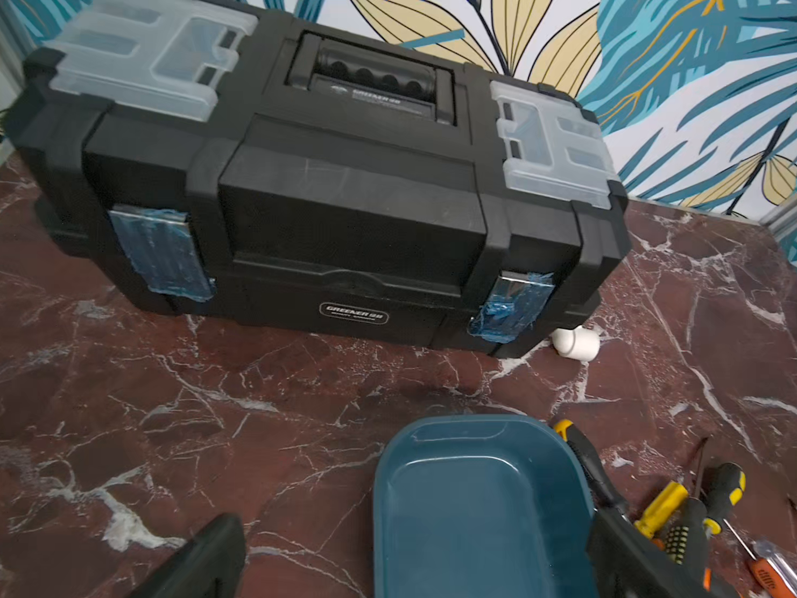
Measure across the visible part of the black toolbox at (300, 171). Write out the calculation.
Real size ≈ 37.6 cm
Edges: (6, 131), (622, 215)
Size in pixels = √((622 - 6)² + (215 - 131)²) = 622 px
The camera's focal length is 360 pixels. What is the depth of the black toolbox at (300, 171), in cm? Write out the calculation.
Depth = focal length · real size / size in pixels = 360 · 37.6 / 622 = 21.8 cm
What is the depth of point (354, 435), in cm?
31.9
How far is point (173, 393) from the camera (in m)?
0.304
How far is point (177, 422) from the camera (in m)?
0.294
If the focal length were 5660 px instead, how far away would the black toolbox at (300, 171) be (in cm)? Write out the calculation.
Depth = focal length · real size / size in pixels = 5660 · 37.6 / 622 = 342.1 cm
